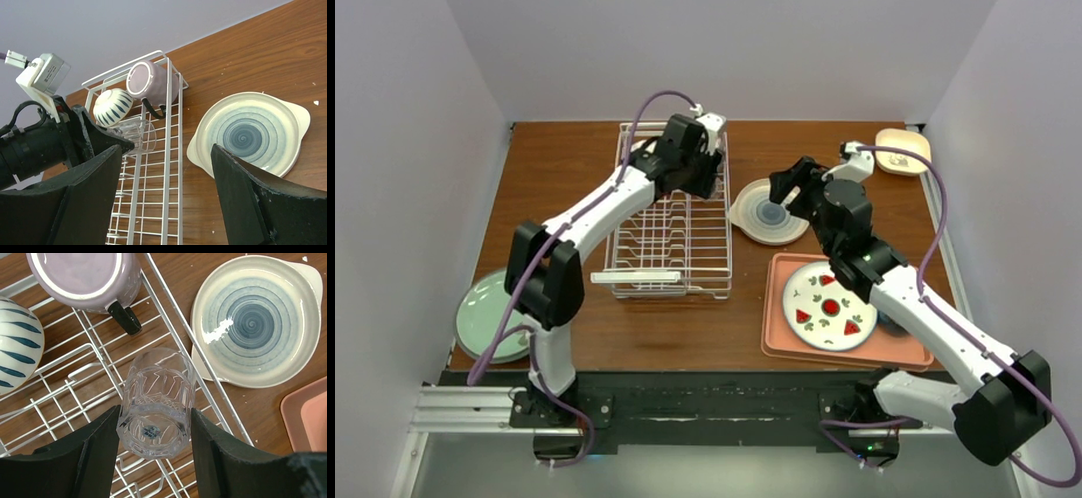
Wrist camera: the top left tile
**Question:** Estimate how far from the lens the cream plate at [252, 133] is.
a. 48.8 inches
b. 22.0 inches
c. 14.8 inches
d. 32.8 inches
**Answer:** c

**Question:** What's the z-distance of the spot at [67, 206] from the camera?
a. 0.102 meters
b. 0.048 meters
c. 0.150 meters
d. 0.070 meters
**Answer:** d

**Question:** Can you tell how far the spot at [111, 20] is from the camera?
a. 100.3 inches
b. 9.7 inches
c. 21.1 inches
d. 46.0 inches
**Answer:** c

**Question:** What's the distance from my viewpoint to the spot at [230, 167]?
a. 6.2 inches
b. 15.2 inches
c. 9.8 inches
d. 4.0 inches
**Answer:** d

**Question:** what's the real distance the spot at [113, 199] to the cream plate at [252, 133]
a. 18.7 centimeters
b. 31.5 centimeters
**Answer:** b

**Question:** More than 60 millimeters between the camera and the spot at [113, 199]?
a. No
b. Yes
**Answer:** b

